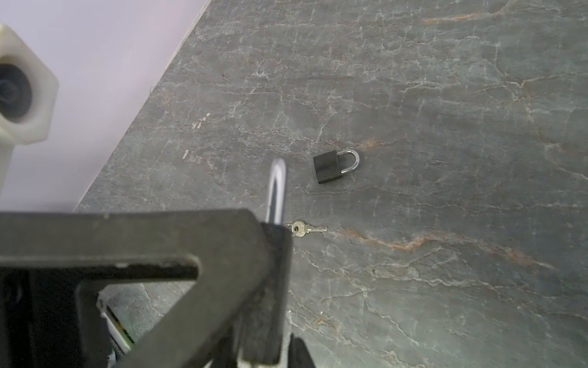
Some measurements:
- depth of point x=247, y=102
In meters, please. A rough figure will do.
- 0.46m.
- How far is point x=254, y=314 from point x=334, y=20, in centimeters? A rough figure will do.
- 47cm.
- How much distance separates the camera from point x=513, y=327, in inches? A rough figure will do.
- 11in.
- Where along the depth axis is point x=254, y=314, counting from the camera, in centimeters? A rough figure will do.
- 7cm.
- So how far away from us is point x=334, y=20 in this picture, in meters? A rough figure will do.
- 0.46m.
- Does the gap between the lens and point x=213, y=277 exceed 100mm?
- No.
